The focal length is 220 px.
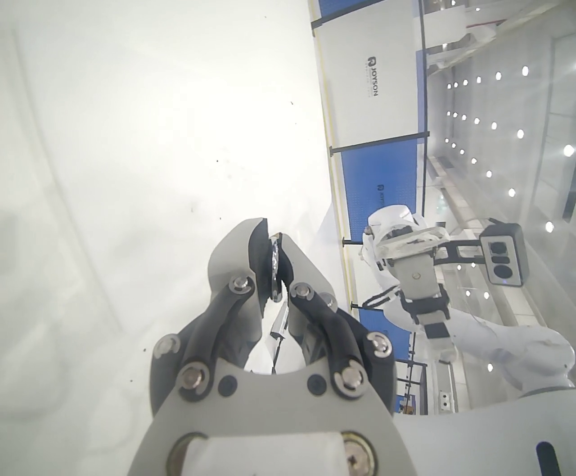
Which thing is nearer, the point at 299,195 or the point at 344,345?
the point at 344,345

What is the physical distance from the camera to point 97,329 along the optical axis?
0.140 meters

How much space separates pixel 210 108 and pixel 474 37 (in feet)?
22.912

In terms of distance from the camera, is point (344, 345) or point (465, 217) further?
point (465, 217)

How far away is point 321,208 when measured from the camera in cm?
63.1

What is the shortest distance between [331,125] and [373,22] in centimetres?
113.6

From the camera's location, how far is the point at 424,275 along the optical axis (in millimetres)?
244

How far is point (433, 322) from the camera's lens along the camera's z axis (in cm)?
23.3

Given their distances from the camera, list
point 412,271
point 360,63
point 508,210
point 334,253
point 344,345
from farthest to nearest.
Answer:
point 508,210 > point 334,253 > point 360,63 > point 412,271 > point 344,345

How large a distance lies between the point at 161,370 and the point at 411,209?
3.433 meters

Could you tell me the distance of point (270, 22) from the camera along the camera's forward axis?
0.325 meters

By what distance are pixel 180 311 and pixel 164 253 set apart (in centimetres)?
5.9

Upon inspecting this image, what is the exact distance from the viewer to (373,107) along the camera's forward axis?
257.0 cm

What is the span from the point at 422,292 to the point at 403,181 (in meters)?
3.063

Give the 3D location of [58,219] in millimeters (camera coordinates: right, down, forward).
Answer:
(-132, -11, 120)

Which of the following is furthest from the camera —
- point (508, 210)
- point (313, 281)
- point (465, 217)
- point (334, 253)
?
point (465, 217)

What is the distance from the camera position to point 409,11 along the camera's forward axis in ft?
6.444

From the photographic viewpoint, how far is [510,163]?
4.322m

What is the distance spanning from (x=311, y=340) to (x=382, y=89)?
10.434 ft

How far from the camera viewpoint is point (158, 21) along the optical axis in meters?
0.165

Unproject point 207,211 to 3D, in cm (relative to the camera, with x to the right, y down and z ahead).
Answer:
(-7.6, -2.8, 22.4)

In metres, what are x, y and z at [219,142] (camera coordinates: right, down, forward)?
(-0.067, -0.105, 0.236)

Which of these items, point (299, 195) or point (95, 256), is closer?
point (95, 256)
